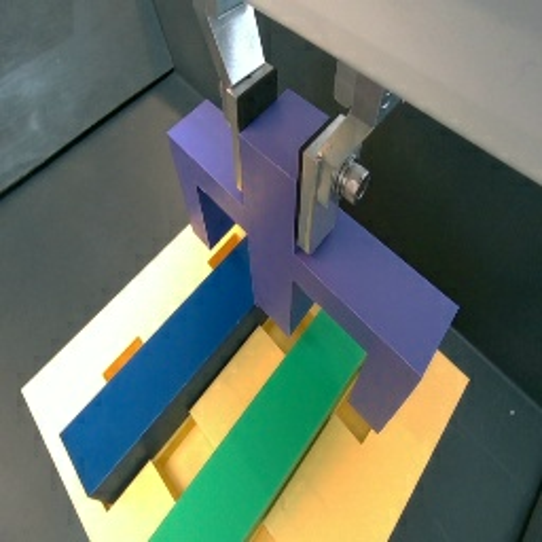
point 263,390 observed depth: 21 cm
depth at point 125,176: 40 cm
d(point 263,390, point 507,354): 22 cm
depth to point 253,189: 15 cm
range to point 367,223: 34 cm
